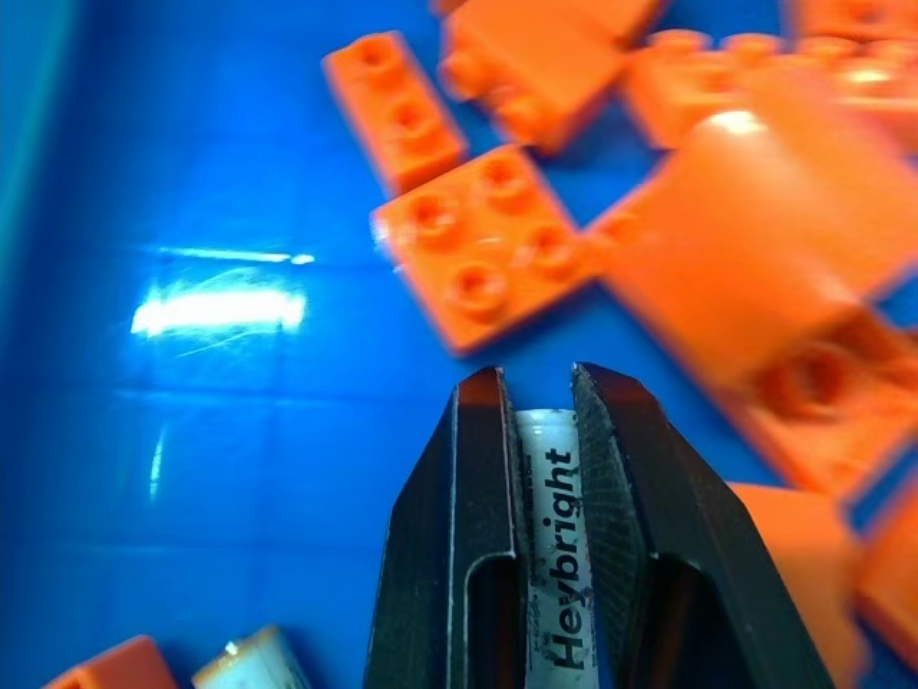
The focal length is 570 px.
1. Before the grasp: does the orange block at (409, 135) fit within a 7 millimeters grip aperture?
No.
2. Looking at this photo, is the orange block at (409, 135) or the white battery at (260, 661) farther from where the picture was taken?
The orange block.
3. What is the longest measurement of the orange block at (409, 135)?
Roughly 3.2 centimeters.
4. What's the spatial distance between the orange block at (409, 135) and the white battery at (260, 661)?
Roughly 9.2 centimeters.
